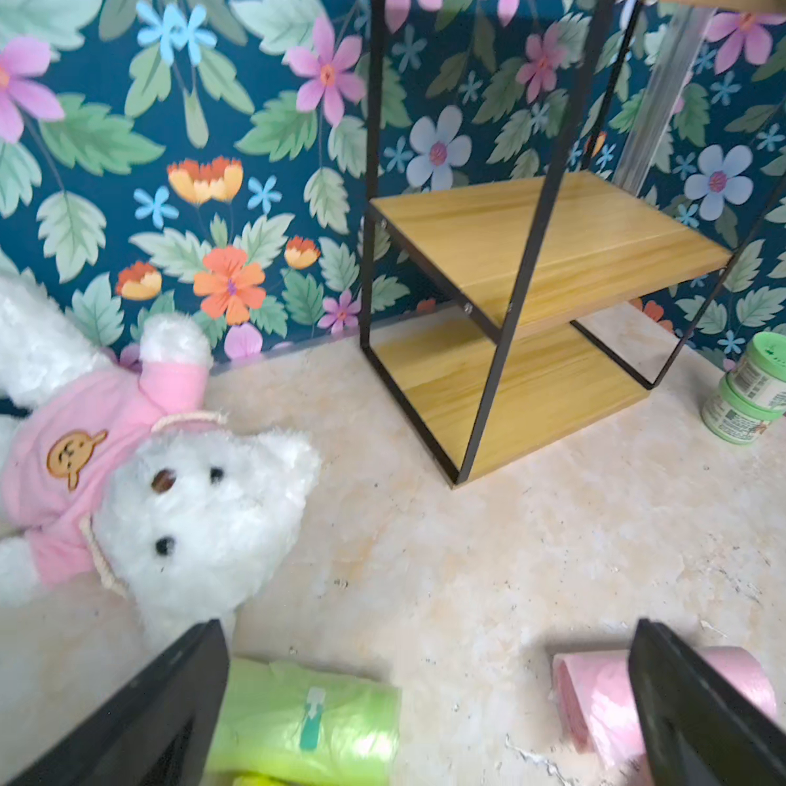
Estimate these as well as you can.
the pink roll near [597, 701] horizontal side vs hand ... right
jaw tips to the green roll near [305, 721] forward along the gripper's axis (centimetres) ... 7.9
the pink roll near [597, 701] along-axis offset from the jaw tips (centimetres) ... 10.0
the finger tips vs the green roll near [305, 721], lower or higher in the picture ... higher
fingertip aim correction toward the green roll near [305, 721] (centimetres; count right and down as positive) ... [-7.2, 17.2]
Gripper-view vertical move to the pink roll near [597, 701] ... down
